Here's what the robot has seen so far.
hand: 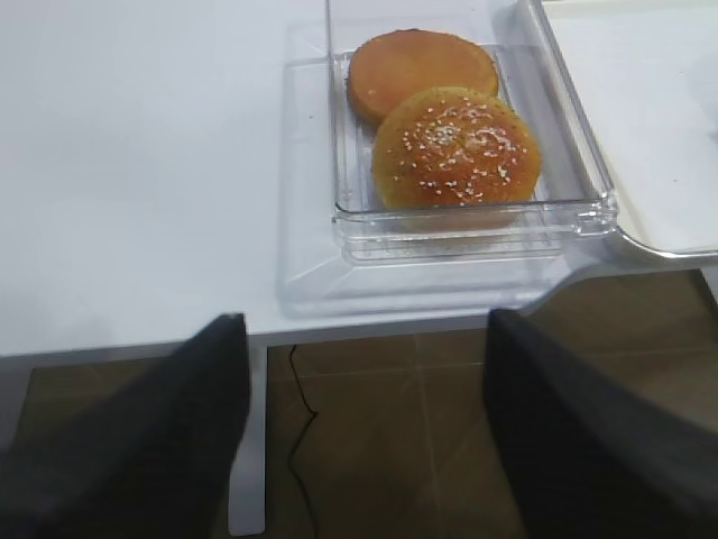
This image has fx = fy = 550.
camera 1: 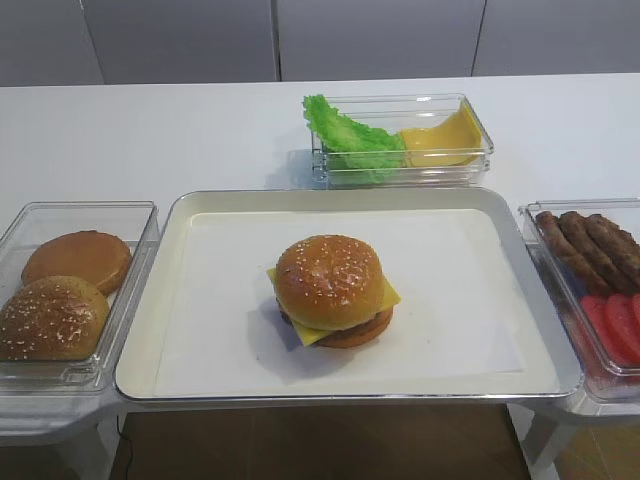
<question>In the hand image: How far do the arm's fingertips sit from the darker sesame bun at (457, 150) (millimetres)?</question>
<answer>177 millimetres from the fingertips.</answer>
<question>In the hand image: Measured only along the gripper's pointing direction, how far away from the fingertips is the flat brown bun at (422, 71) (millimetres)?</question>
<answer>263 millimetres ahead.</answer>
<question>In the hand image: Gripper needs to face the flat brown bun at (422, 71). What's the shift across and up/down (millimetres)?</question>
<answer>Roughly 41 millimetres to the right and 44 millimetres up.</answer>
